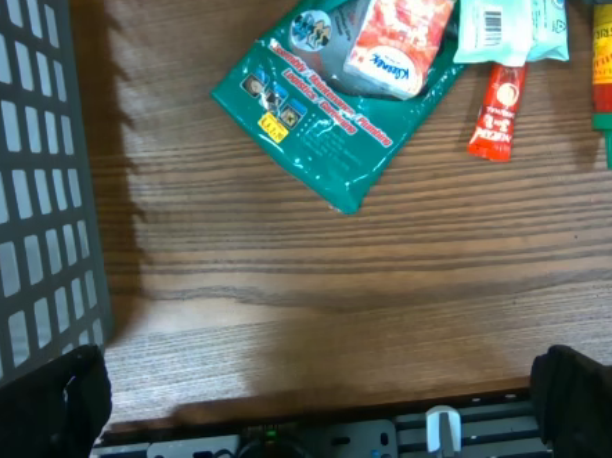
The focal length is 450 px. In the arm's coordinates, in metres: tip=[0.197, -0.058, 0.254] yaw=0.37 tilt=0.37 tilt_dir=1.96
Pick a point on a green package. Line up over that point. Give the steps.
Green package: at (335, 85)
Going straight down, the gripper lands at: (327, 223)
Gap right in the picture ≈ 0.005 m
Gap up in the picture ≈ 0.104 m
Picture right, in the arm's axes = (cos(yaw), sin(yaw)) = (cos(0.37), sin(0.37)) = (0.932, 0.362)
Picture up, in the arm's axes = (-sin(yaw), cos(yaw)) = (-0.362, 0.932)
Move = gap right × picture right + gap up × picture up = 0.005 × (0.932, 0.362) + 0.104 × (-0.362, 0.932) = (-0.033, 0.099) m
New position = tip + move = (0.197, -0.058) + (-0.033, 0.099) = (0.164, 0.041) m
Distance to move = √((-0.033)² + 0.099²) = 0.104 m
Lined up before moving (within 0.02 m)? 0.104 ≥ 0.02, so no
